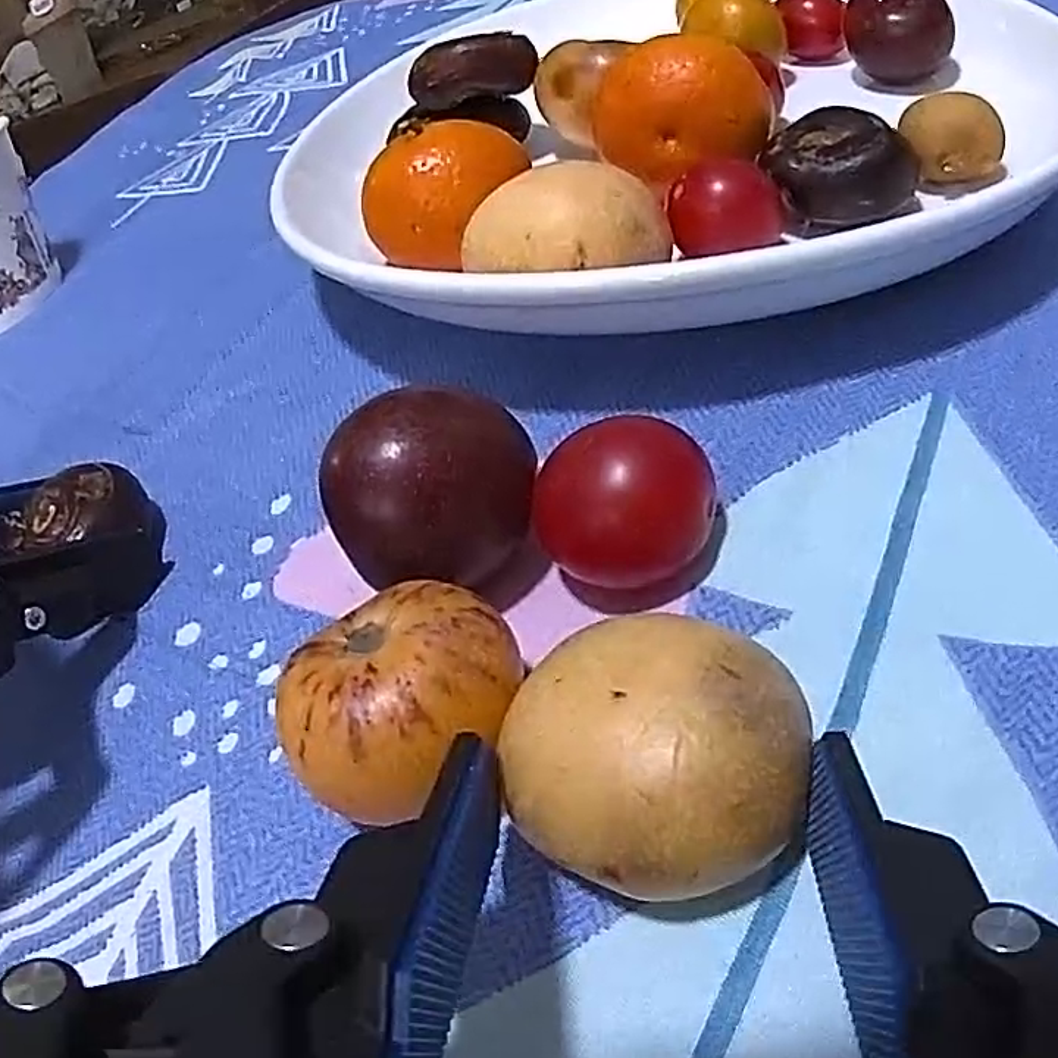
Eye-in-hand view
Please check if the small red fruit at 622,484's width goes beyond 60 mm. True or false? false
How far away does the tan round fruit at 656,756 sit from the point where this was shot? About 110 mm.
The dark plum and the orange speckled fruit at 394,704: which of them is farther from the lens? The farther one is the dark plum.
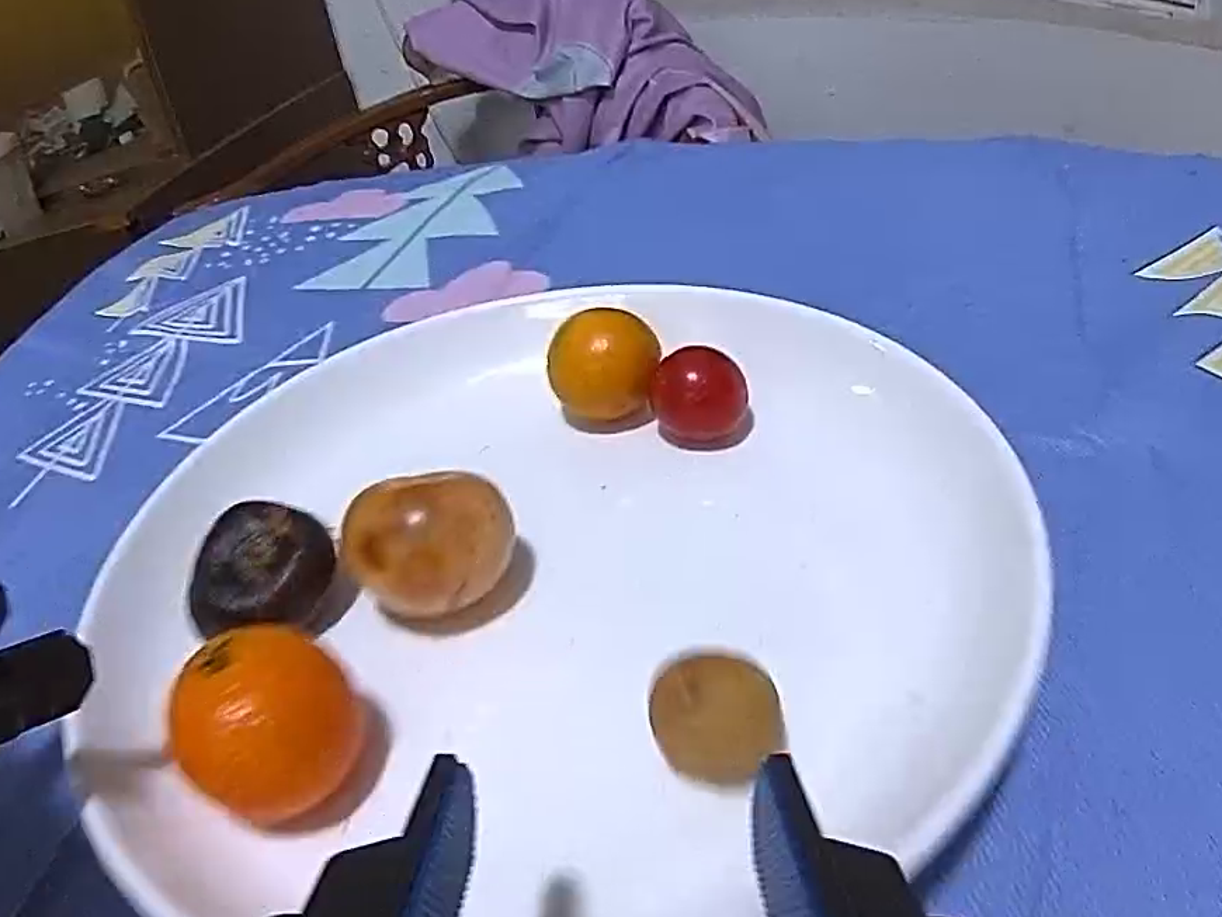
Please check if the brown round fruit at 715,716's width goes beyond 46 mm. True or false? false
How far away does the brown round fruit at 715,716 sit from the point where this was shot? About 172 mm.
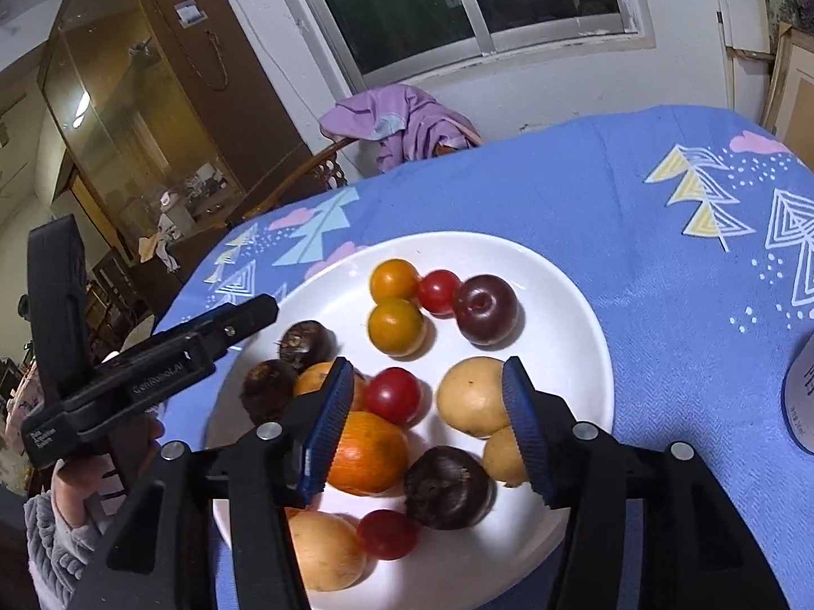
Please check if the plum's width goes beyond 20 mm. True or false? true
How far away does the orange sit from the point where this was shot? About 136 mm.
